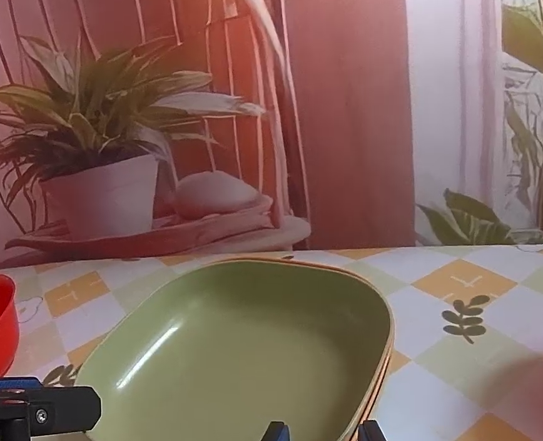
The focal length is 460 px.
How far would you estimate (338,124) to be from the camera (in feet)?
1.526

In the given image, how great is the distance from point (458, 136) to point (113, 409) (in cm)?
40.7

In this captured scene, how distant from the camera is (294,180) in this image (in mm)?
499

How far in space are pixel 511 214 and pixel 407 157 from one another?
13.8 centimetres

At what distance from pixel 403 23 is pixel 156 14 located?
22.9cm

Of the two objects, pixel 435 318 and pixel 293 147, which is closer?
pixel 435 318

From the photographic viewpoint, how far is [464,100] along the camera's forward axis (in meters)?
0.436

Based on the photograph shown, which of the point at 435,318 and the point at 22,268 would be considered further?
the point at 22,268

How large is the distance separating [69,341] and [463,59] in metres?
0.433

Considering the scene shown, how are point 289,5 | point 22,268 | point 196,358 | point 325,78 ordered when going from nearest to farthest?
point 196,358
point 289,5
point 325,78
point 22,268

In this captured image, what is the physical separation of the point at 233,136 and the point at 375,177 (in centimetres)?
15.3

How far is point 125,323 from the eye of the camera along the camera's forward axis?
23.4cm

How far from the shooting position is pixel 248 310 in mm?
285

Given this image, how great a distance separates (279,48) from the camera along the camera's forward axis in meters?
0.425

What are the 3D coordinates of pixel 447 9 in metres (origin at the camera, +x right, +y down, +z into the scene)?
(0.158, -0.210, 0.395)

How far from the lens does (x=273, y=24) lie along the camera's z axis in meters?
0.414

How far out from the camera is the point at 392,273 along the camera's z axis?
345 mm

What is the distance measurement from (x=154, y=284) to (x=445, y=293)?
23.3cm

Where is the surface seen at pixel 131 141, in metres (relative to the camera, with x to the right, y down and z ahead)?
(-0.149, -0.088, 0.481)

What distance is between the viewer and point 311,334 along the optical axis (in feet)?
0.857

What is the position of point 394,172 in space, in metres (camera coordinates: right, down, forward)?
(0.127, -0.053, 0.480)

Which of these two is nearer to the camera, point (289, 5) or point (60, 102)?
point (289, 5)

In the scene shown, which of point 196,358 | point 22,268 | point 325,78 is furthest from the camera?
point 22,268
